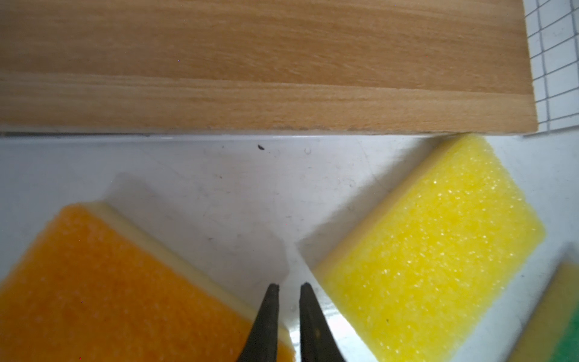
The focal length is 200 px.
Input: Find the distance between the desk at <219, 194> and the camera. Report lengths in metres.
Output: The camera is 0.108 metres from the desk at <219, 194>.
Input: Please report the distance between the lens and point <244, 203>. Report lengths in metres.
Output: The depth is 0.110 metres.
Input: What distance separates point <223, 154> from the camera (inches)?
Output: Point <223, 154> sits about 4.3 inches away.
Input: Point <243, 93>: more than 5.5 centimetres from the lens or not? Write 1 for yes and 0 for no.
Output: 1
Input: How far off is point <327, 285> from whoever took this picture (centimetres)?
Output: Somewhere near 9.6 centimetres.
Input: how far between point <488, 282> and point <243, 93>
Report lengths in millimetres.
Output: It comes to 155 millimetres.
